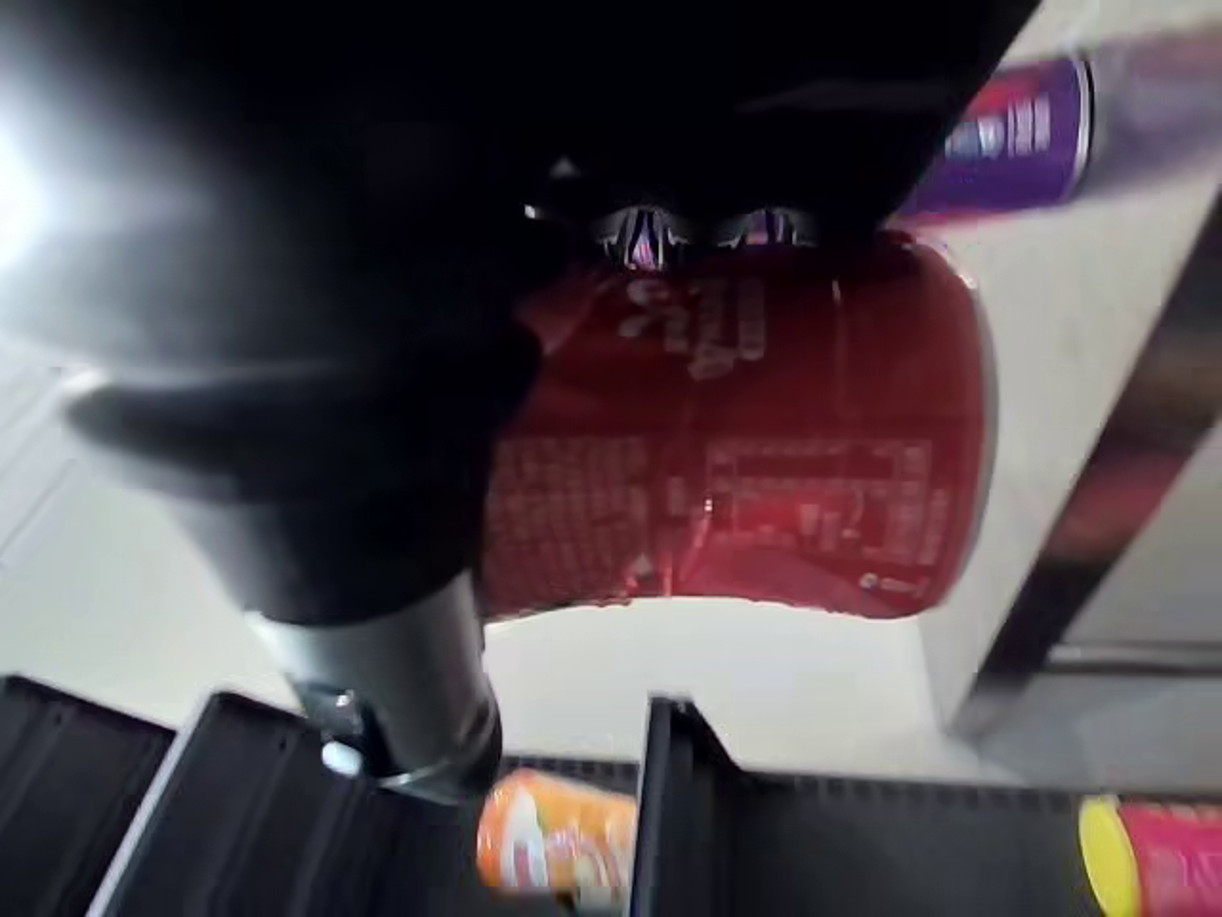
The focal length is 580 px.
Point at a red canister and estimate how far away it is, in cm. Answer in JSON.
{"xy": [764, 459], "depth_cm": 7.9}
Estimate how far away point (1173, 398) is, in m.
0.194
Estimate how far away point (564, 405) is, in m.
0.080
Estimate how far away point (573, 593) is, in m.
0.090
